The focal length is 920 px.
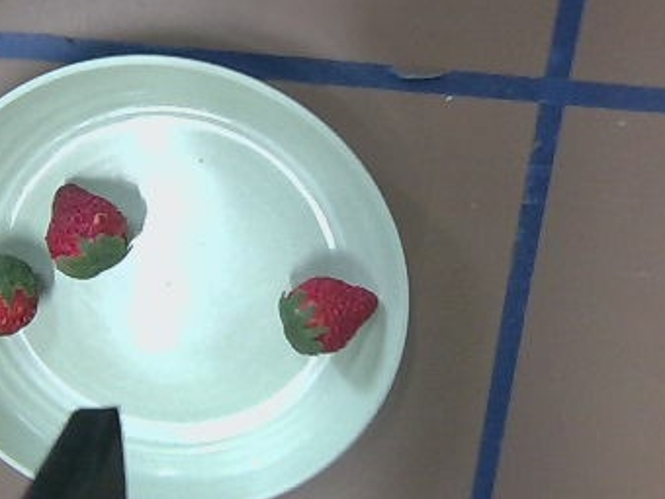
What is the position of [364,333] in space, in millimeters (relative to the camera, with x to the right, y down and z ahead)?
(13, 34, 375)

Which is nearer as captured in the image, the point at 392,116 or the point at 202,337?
the point at 392,116

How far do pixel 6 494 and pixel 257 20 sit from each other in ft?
0.817

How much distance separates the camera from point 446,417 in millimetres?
410

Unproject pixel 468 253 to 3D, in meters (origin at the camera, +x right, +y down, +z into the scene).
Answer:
(0.056, 0.001, 0.379)

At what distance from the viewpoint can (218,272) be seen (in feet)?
1.241

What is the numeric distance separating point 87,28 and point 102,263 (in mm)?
90

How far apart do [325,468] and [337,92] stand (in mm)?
174

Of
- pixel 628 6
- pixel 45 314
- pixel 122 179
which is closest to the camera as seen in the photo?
pixel 628 6

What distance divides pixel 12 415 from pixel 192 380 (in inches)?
3.01

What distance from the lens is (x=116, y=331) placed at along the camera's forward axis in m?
0.388

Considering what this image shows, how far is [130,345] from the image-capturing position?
390 millimetres

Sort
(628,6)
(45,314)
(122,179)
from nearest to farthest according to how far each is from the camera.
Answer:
(628,6) < (122,179) < (45,314)

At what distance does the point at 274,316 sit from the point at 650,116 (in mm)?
171

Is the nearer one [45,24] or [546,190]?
[45,24]

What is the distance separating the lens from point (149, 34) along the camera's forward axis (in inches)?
13.58

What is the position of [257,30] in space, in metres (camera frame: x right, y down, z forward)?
(-0.029, -0.083, 0.344)

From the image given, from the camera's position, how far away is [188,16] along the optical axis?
342mm

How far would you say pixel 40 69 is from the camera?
1.151ft

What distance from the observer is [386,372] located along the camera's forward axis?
37.3cm

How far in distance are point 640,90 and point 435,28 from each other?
0.275ft

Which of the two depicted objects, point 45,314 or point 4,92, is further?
point 45,314

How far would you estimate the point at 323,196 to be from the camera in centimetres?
35.9
